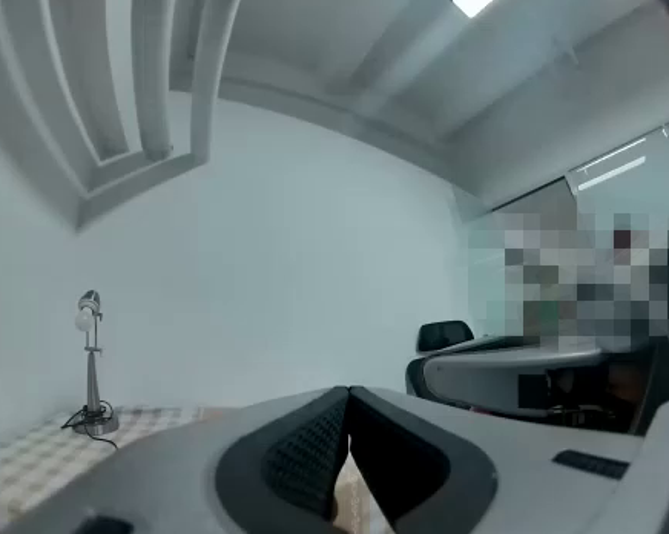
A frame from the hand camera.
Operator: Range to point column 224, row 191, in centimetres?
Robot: 104.5 centimetres
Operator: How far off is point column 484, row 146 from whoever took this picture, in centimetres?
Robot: 240.7 centimetres
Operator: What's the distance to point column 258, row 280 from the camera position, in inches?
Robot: 39.7 inches
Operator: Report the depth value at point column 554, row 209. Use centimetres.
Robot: 204.9 centimetres
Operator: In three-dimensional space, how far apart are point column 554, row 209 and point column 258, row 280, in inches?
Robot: 126.1 inches
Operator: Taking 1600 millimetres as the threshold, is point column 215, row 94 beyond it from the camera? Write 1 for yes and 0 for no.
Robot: 0
